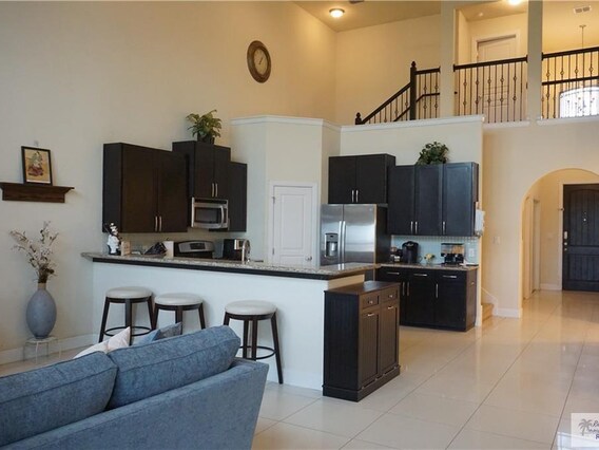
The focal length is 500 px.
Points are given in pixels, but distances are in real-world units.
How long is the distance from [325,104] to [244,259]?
18.1 ft

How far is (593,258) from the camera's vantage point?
1071 cm

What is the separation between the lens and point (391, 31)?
10.0 m

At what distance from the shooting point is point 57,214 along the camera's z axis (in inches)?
212

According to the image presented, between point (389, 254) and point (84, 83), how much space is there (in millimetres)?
4772

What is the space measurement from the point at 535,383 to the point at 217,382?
3352 mm

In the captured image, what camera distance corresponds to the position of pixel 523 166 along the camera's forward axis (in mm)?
7753

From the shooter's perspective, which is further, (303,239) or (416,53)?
(416,53)

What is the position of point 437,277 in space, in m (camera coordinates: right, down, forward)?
(1.92, 0.73, 6.91)

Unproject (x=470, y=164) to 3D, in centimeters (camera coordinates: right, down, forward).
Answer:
(242, -86, 701)

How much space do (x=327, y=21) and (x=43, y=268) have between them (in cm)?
737

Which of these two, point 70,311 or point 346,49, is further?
point 346,49

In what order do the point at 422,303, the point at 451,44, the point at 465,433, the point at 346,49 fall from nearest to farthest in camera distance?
1. the point at 465,433
2. the point at 422,303
3. the point at 451,44
4. the point at 346,49

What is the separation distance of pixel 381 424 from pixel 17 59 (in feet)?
15.6

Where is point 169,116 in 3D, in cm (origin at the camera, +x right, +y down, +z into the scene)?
(-172, -143, 666)

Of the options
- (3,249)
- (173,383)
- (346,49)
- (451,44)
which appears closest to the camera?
(173,383)

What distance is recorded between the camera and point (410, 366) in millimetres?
5000

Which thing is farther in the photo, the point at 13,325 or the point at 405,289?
the point at 405,289

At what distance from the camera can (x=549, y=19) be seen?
9.34 meters

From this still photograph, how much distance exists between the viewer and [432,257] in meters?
7.54

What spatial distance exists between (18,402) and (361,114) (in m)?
9.31

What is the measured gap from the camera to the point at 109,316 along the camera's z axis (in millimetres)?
5709

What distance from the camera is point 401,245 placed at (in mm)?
7895
